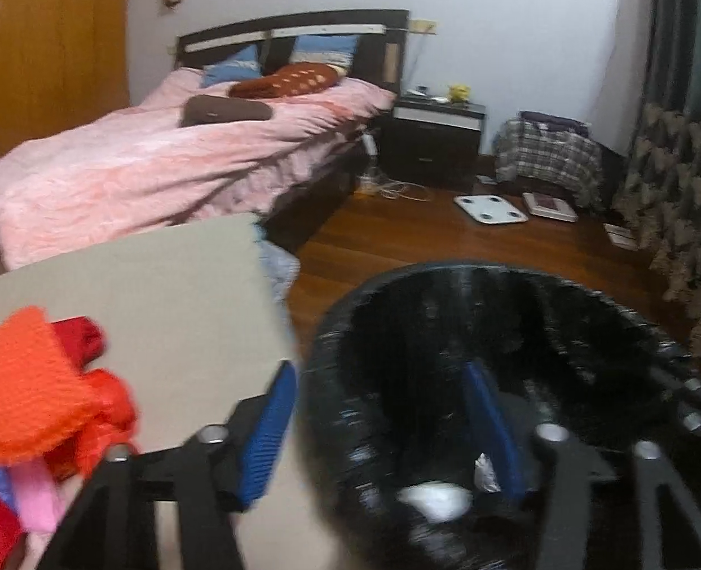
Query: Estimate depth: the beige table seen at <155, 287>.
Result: That's 32.6 centimeters.
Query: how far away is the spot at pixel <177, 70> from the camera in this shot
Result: That's 201.4 centimeters.
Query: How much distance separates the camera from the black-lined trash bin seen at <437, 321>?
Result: It's roughly 33.1 centimeters from the lens.
